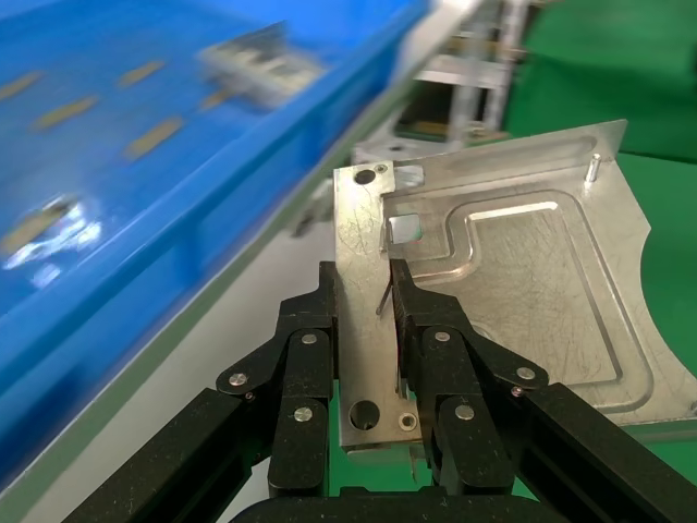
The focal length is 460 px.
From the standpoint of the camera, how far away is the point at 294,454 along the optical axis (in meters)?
0.08

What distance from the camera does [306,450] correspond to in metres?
0.08

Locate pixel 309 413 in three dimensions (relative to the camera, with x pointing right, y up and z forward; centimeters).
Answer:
(-0.8, -3.0, 9.3)

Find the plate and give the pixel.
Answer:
(521, 284)

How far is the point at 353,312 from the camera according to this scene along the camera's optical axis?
15.3 centimetres

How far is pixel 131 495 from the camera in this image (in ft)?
0.25

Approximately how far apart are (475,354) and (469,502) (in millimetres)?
48

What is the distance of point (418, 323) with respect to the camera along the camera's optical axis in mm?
126

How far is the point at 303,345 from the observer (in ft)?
0.38

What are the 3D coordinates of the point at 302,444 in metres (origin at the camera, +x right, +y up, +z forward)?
(-0.009, -0.034, 0.086)

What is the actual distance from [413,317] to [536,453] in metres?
0.04

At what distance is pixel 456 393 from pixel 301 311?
51 millimetres

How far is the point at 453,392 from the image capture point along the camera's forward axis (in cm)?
9.9

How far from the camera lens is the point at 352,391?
138mm
